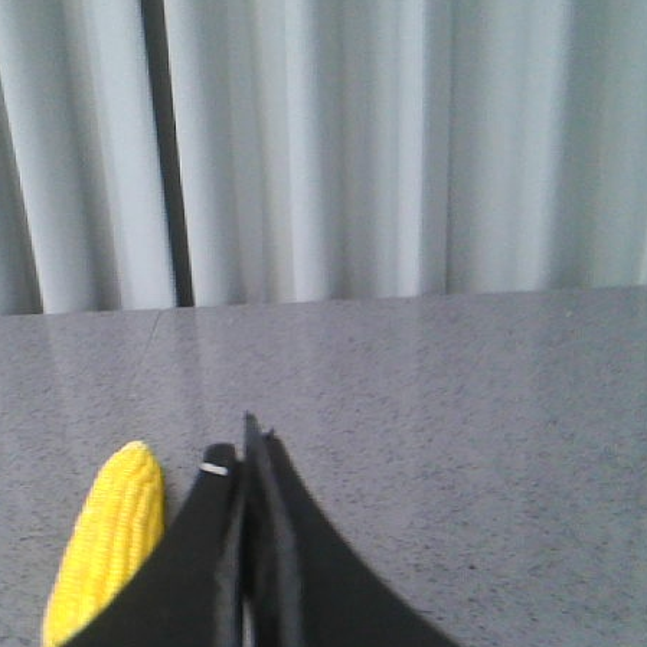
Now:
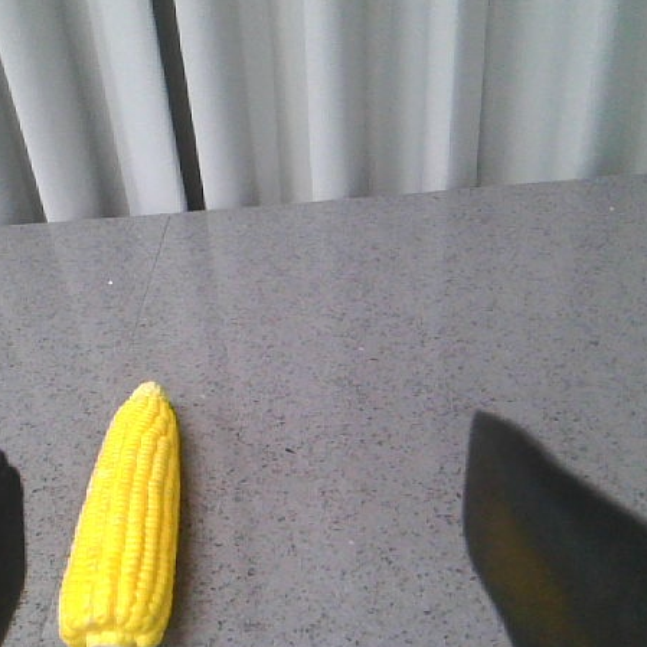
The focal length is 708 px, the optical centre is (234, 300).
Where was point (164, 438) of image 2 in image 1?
[150, 485]
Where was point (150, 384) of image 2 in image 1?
[138, 442]
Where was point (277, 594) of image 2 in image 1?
hidden
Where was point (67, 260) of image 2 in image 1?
[62, 344]
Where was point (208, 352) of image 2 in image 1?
[193, 423]
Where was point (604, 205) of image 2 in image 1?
[561, 310]
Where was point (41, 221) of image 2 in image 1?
[39, 311]
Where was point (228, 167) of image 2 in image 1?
[218, 267]
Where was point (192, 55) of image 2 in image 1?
[189, 166]
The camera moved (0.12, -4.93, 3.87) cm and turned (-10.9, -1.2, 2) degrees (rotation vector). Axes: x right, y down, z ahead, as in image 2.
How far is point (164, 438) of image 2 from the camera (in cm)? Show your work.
In image 1: (150, 485)
Lens distortion: small
With the camera's turn undone = (150, 485) rotated by (10.9, 1.2, -2) degrees = (171, 349)
Disparity in y = 349 − 438 = -89 px
Pixels from centre = 349 − 300 = 49 px
Depth = (focal length × move down − pixels from centre × move ahead) / disparity = (708 × (-4.93) − 49 × 3.87) / (-89) = (-3490.44 − 189.63) / (-89) = -3680.07 / (-89) = 41.3 cm
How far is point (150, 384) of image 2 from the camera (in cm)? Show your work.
In image 1: (138, 442)
Lens distortion: small
With the camera's turn undone = (138, 442) rotated by (10.9, 1.2, -2) degrees = (157, 308)
Disparity in y = 308 − 384 = -76 px
Pixels from centre = 308 − 300 = 8 px
Depth = (focal length × move down − pixels from centre × move ahead) / disparity = (708 × (-4.93) − 8 × 3.87) / (-76) = (-3490.44 − 30.96) / (-76) = -3521.4 / (-76) = 46.3 cm
